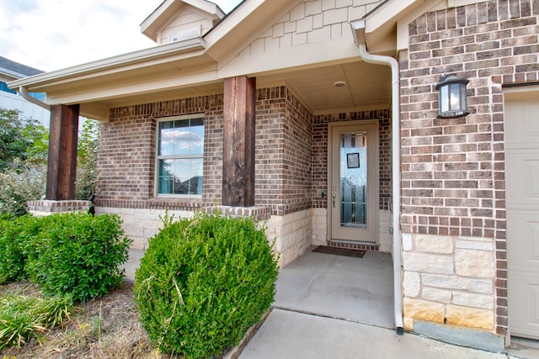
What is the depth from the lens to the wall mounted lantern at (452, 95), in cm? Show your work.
Edges: (452, 73), (452, 117)
True span across the view ≈ 35.7 cm
Span in pixels = 117 - 73 = 44 px
Focal length ≈ 250 px
Distance from the camera = focal length · true span / span in pixels = 250 · 35.7 / 44 = 202.8 cm
